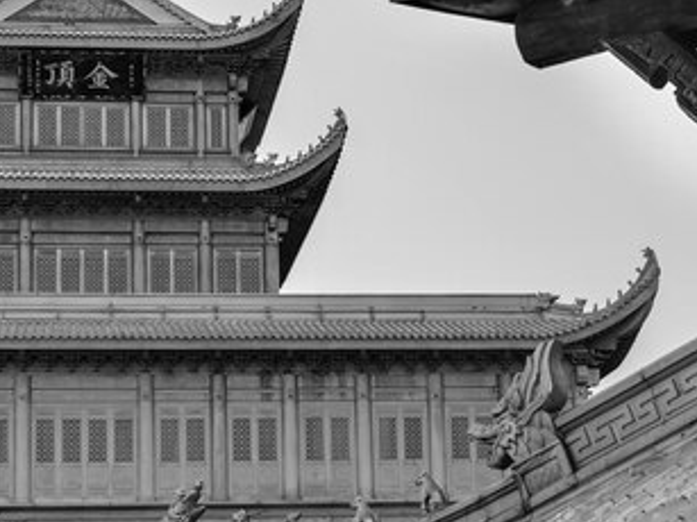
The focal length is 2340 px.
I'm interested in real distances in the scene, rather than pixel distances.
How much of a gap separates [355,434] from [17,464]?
17.7 ft

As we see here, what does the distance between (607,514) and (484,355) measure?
30666 millimetres

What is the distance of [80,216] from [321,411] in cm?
661

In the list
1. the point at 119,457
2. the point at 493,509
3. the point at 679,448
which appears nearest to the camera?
the point at 679,448

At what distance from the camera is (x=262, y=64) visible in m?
43.7

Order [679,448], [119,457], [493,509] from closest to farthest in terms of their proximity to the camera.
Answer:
[679,448], [493,509], [119,457]

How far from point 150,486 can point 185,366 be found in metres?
2.04

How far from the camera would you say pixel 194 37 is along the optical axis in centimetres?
4225

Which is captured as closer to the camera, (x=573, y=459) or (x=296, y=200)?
(x=573, y=459)

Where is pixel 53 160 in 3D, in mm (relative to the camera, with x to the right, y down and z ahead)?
(-5307, -1817, 42005)

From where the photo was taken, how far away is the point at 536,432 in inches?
342

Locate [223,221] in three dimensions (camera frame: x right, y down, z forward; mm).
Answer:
(-2231, -710, 41780)

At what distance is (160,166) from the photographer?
1654 inches

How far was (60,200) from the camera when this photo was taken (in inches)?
1613

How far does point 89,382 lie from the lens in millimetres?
37448

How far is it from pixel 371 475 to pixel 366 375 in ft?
5.33

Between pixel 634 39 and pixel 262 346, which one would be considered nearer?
pixel 634 39

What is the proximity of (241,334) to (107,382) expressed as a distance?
2290 mm

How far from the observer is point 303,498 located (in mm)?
37102

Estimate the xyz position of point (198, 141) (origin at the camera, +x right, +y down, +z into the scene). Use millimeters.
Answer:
(-2719, -2162, 42433)

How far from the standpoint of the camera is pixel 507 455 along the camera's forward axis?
8.94 metres

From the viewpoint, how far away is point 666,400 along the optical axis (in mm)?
8009
